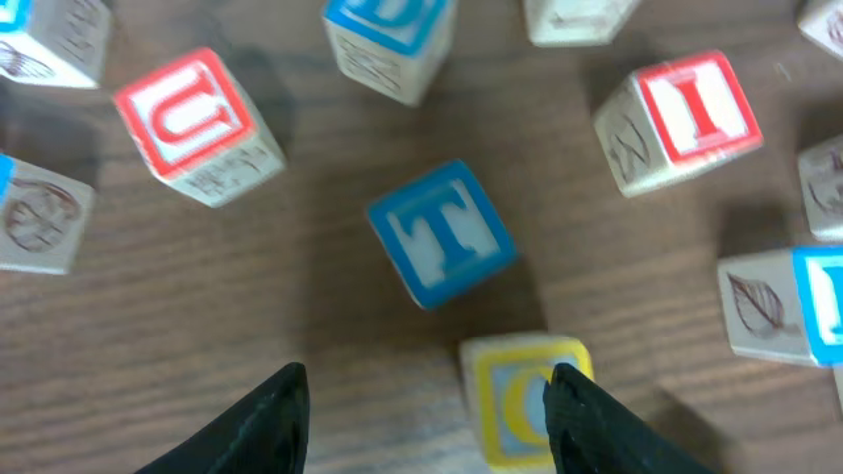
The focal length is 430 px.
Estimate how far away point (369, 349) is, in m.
0.13
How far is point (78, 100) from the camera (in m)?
0.14
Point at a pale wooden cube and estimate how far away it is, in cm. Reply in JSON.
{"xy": [45, 199], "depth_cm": 12.2}
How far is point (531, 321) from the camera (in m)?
0.14
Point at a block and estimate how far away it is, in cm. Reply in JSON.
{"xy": [212, 153], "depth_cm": 11.3}
